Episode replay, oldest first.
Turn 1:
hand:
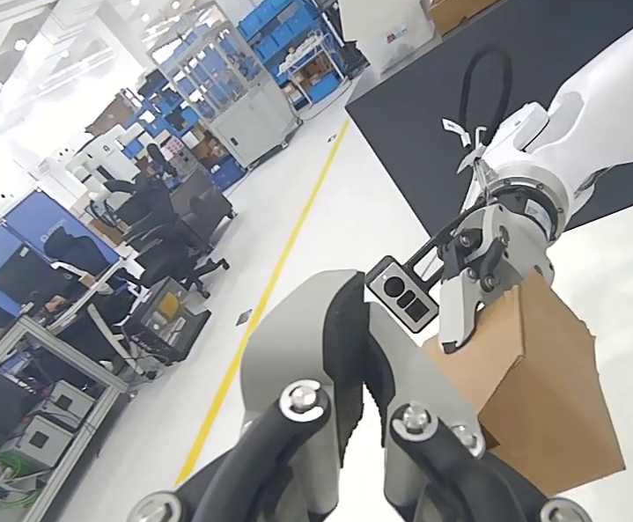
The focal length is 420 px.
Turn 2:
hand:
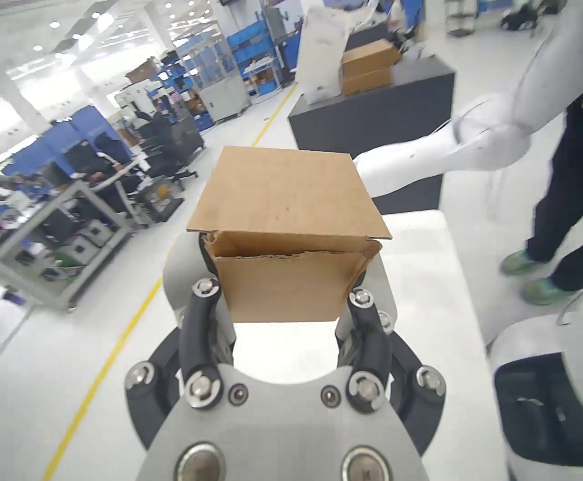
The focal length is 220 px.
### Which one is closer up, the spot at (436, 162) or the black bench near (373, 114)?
The spot at (436, 162)

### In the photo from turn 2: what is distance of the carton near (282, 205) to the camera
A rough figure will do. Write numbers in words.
Ten centimetres

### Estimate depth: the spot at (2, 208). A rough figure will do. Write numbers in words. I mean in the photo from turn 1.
Seven hundred one centimetres

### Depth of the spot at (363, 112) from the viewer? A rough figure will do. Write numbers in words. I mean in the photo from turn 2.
Ninety-nine centimetres

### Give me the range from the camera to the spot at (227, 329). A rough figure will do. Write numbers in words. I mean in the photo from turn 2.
Ten centimetres

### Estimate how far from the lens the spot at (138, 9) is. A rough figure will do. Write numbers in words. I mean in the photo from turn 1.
Seven hundred thirty-six centimetres

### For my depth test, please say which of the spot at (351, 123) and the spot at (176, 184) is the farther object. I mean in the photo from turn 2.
The spot at (176, 184)

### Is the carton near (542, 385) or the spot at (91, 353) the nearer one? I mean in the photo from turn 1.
The carton near (542, 385)

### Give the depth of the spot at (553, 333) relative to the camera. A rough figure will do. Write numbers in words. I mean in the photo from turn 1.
Twenty-one centimetres

